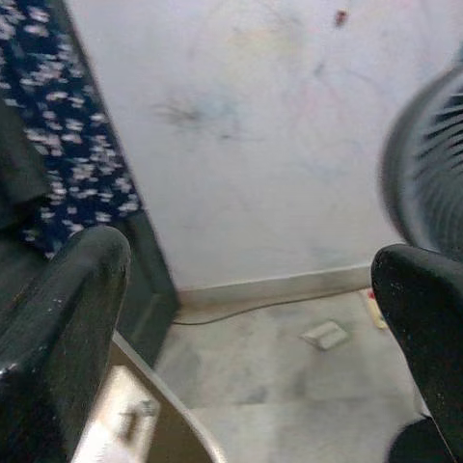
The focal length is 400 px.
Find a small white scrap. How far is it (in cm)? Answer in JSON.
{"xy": [327, 335], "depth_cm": 118.4}
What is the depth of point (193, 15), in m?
1.10
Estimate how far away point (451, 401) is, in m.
0.07
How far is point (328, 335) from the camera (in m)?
1.18
